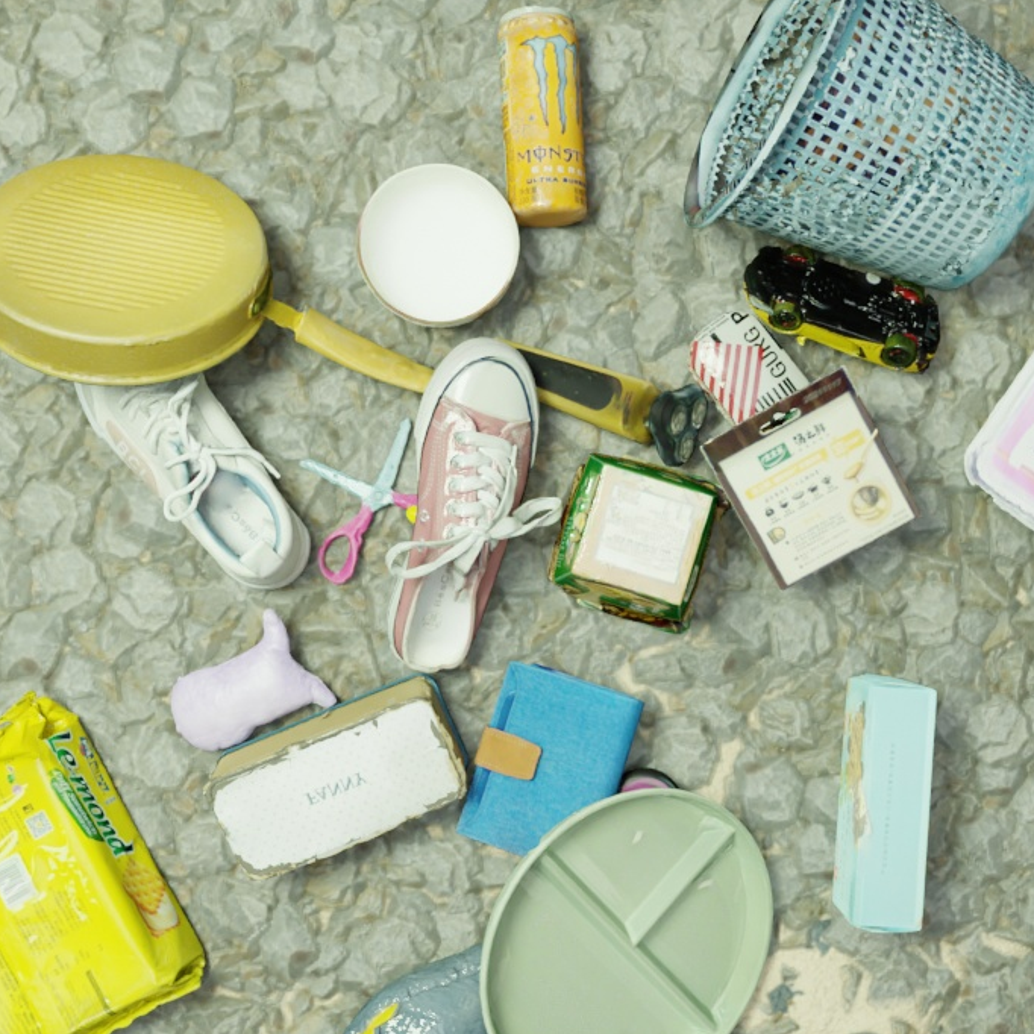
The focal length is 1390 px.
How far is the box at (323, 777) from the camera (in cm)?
97.5
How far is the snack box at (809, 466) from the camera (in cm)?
97.0
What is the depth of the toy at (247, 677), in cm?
98.7
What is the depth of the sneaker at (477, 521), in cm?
95.7
